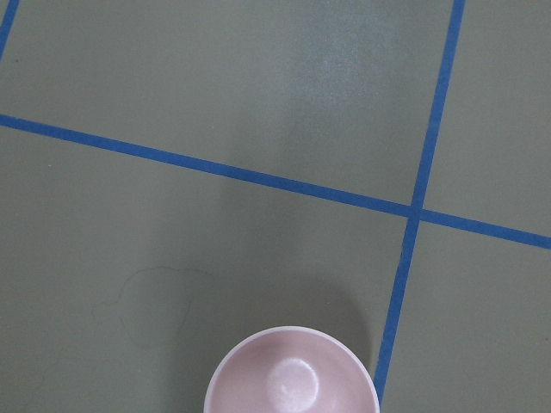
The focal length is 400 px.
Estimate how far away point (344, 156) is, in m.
0.345
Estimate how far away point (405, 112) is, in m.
0.345
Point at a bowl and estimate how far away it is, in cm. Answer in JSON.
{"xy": [284, 369], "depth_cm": 33.1}
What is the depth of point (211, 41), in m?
0.359
